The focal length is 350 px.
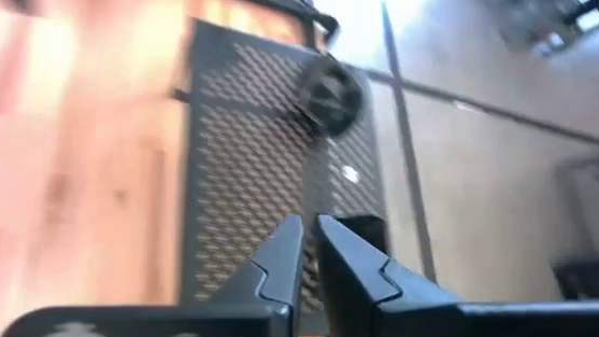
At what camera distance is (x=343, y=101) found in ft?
1.340

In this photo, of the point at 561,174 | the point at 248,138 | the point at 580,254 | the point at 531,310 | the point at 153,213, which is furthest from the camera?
the point at 561,174

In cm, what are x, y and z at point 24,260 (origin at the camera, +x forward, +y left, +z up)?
(35.0, 29.0, -9.6)

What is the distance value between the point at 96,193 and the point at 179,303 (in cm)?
21.2

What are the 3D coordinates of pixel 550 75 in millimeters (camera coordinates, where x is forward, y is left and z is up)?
(3094, -2147, 793)

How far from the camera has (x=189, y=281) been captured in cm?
28.1

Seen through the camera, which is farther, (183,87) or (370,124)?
(183,87)

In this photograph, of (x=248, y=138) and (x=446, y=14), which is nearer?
(x=248, y=138)

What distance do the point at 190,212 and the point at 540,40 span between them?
3760 millimetres

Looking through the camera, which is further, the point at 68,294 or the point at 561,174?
the point at 561,174

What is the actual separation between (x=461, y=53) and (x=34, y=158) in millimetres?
2760

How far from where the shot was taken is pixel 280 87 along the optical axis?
0.395m

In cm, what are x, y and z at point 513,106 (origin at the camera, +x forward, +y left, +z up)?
(265.0, -157.7, 46.0)

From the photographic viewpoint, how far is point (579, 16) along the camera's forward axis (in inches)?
115.79

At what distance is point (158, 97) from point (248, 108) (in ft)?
0.616

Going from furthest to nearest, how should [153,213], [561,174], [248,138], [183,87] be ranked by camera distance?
[561,174] > [183,87] > [153,213] > [248,138]

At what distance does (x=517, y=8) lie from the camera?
3138 millimetres

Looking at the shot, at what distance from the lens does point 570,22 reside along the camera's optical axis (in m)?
2.986

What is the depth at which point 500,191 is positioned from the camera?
2.218m

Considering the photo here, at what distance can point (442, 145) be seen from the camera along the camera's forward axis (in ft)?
6.905

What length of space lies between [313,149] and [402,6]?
2.402 m

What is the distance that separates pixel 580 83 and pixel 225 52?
156.38 inches

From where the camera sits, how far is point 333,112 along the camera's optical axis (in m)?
0.401
